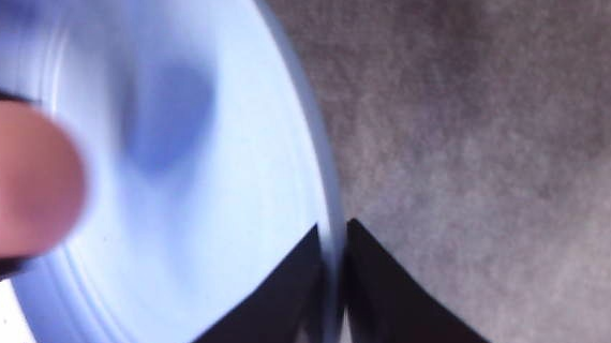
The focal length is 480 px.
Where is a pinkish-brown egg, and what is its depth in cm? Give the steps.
Pixel: (32, 162)
Edge pixels: (34, 110), (34, 253)
Span in pixels = 253 - 110 = 143 px
True span ≈ 4.9 cm
Distance from the camera = focal length * true span / span in pixels = 480 * 4.9 / 143 = 16.4 cm
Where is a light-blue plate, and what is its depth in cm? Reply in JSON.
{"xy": [125, 23], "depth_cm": 17.2}
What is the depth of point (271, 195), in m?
0.141
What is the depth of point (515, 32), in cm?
17.7
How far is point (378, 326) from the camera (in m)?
0.075
